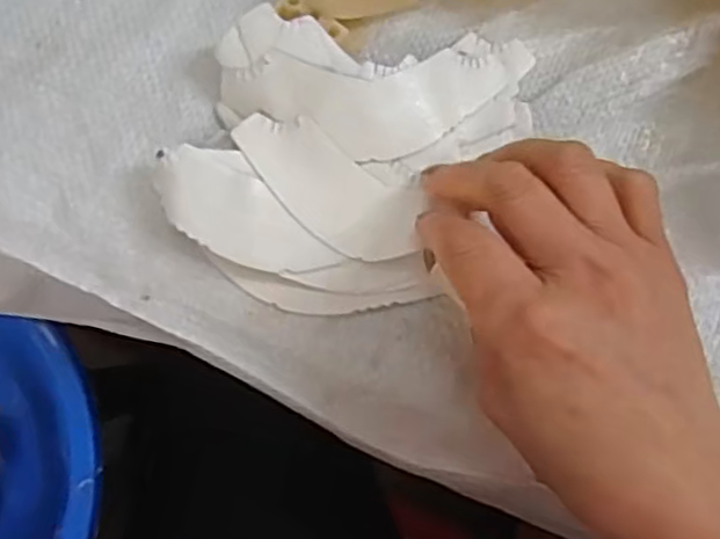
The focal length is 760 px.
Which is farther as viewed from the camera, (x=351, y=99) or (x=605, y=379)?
(x=351, y=99)

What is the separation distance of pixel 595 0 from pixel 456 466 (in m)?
0.20

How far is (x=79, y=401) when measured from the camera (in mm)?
361

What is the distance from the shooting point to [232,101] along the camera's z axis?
28.6 cm

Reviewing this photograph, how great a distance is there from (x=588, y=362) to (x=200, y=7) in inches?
8.18

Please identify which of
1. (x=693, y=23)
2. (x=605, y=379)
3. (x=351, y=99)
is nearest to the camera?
(x=605, y=379)

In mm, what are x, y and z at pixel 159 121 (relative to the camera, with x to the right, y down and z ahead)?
(-79, -59, 293)

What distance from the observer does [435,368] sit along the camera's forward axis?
0.28 meters

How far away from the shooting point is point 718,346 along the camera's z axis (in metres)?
0.29

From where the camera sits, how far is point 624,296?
22.0 centimetres

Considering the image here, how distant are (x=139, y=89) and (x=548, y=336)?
0.609ft

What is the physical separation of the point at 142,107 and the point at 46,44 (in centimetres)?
4.8

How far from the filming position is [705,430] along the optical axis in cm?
22.6

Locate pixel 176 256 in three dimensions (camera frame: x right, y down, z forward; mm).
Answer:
(-68, -6, 283)

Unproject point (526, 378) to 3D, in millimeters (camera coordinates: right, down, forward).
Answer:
(47, 30, 220)

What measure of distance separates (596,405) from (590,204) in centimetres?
6.0

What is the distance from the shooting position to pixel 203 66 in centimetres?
29.9

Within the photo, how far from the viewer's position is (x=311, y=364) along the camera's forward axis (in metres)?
0.28

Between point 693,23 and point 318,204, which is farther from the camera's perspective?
point 693,23

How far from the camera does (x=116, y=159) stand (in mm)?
290

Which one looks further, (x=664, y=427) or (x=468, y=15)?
(x=468, y=15)

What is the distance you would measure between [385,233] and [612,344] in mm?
92

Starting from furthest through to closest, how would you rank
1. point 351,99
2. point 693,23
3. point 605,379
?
1. point 693,23
2. point 351,99
3. point 605,379
